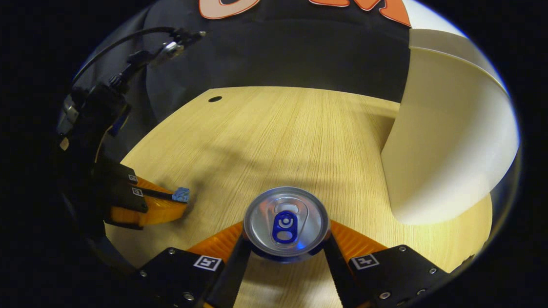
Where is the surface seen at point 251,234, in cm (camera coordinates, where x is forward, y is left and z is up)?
(10.1, 1.7, -6.6)

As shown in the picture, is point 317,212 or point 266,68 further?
point 266,68

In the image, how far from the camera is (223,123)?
1.271ft

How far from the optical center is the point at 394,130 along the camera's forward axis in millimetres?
203

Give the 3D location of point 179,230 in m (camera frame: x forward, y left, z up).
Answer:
(0.180, 0.149, -0.132)

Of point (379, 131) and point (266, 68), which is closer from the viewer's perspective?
point (379, 131)

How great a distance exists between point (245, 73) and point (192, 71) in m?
0.250

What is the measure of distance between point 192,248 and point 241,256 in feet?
0.125

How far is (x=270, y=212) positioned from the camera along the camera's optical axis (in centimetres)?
11.2

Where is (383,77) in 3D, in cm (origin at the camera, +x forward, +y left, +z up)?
(37.3, -36.8, 30.0)

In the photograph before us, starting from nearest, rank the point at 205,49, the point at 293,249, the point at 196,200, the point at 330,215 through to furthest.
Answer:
the point at 293,249 → the point at 330,215 → the point at 196,200 → the point at 205,49

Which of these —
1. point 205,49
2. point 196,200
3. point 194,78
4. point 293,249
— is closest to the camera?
point 293,249

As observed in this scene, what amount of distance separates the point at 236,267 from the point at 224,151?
0.857 ft

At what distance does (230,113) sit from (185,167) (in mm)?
226

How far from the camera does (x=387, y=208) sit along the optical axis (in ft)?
0.590

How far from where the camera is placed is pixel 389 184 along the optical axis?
0.198 m

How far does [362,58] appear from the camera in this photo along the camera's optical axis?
1.139 ft

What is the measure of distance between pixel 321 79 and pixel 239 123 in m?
0.346

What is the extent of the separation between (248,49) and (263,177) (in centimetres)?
50.9

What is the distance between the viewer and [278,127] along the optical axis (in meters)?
0.355

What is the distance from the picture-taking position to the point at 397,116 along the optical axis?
0.616 ft

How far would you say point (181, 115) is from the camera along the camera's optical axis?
0.458m

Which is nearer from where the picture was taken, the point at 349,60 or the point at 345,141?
the point at 345,141
